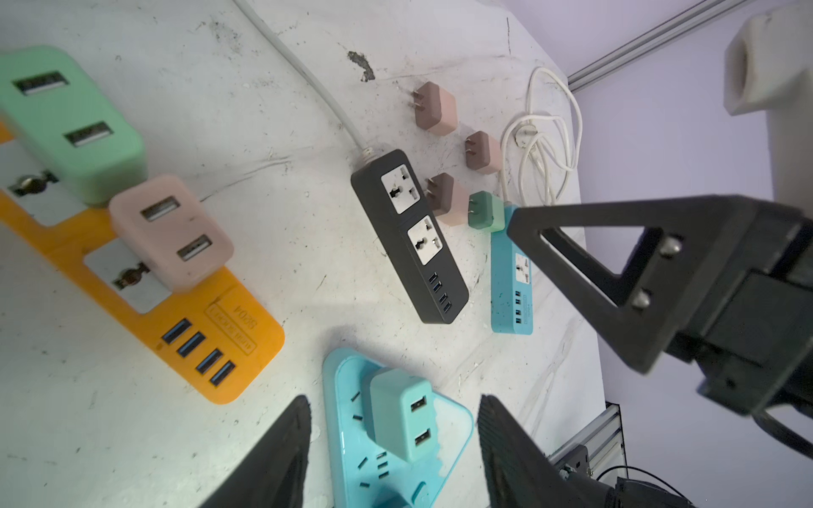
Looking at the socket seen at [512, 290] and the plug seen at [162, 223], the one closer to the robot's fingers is the plug.
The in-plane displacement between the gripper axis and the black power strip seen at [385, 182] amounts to zero inches left and one inch up.
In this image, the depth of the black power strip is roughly ten inches.
